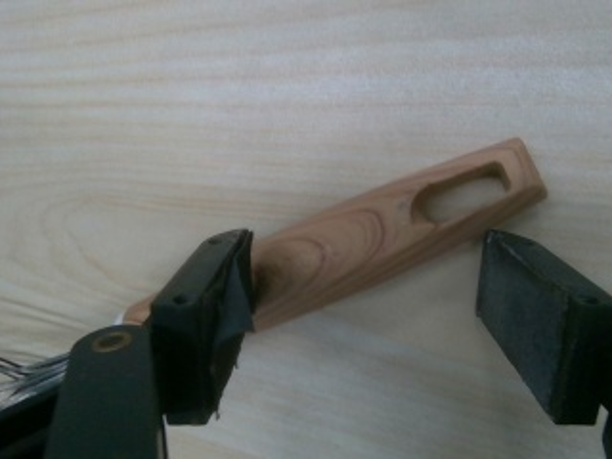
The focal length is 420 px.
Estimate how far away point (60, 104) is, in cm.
15.3
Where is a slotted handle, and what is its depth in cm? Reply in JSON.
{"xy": [383, 230], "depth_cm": 11.6}
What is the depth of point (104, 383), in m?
0.058
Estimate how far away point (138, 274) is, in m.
0.147
